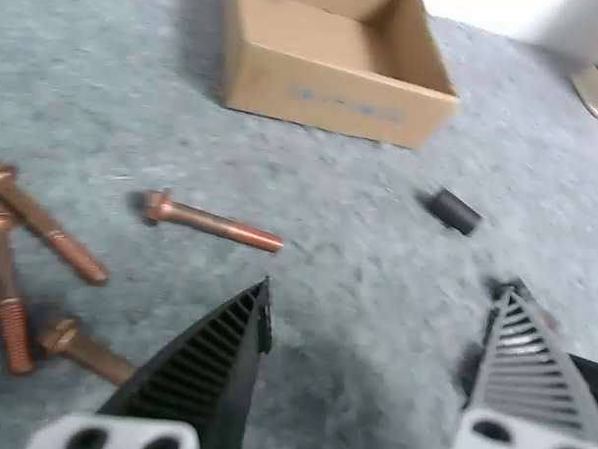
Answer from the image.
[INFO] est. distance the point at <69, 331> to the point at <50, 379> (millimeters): 20
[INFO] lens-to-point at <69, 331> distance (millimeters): 177
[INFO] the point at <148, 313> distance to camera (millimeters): 203
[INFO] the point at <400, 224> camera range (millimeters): 292
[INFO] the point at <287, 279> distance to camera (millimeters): 239
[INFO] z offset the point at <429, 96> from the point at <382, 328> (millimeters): 41
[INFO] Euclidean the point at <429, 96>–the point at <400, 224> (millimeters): 85
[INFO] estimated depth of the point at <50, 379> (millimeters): 176
